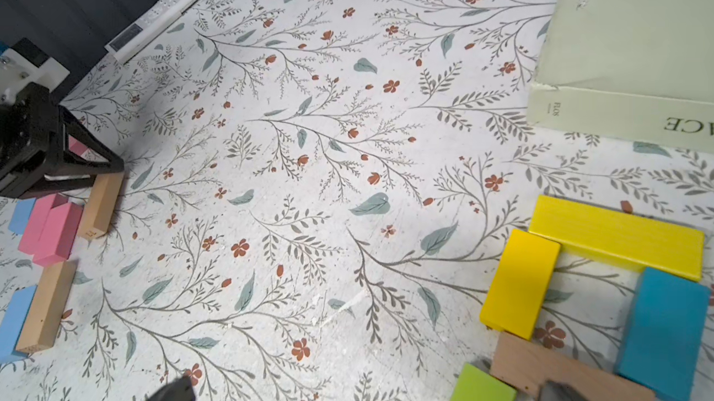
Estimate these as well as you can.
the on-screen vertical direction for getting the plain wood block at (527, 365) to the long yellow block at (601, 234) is up
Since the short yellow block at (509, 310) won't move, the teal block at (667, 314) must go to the left in the image to meet it.
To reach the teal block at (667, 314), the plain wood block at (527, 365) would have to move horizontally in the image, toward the right.
